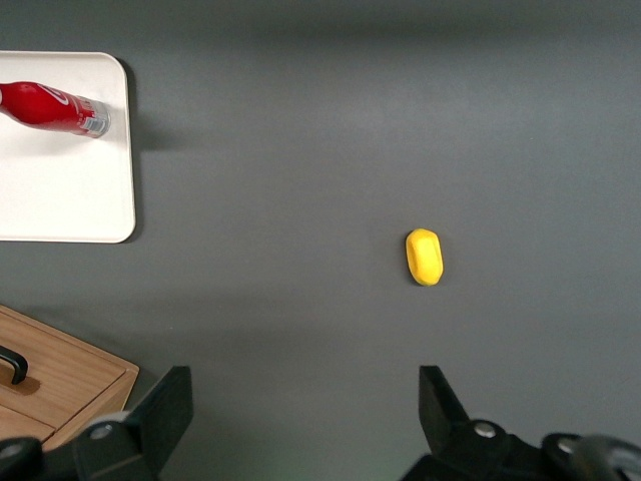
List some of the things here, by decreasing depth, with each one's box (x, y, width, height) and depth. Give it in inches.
white tray: [0, 51, 135, 192], 22.4 in
yellow block: [406, 228, 38, 58], 20.8 in
wooden box: [0, 306, 138, 144], 20.4 in
red bottle: [0, 81, 110, 57], 16.7 in

